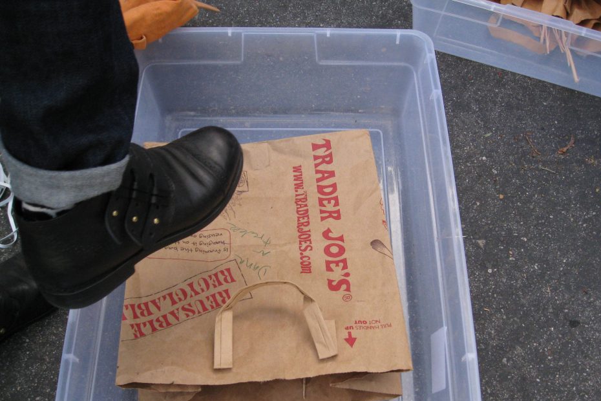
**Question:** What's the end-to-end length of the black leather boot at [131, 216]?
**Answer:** About 25.0 centimetres.

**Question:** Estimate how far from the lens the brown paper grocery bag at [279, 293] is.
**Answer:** The camera is 88.0 centimetres from the brown paper grocery bag at [279, 293].

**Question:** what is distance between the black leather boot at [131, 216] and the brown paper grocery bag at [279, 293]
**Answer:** Somewhere around 20.5 centimetres.

